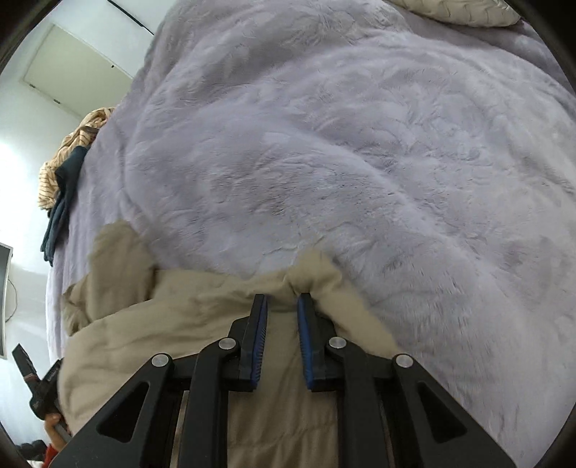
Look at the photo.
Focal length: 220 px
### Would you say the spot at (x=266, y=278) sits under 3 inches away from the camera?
Nope.

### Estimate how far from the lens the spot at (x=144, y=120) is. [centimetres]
The spot at (x=144, y=120) sits about 24.4 centimetres away.

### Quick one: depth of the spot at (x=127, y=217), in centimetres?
Depth: 23.6 centimetres.

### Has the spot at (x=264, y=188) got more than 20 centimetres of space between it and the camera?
Nope.

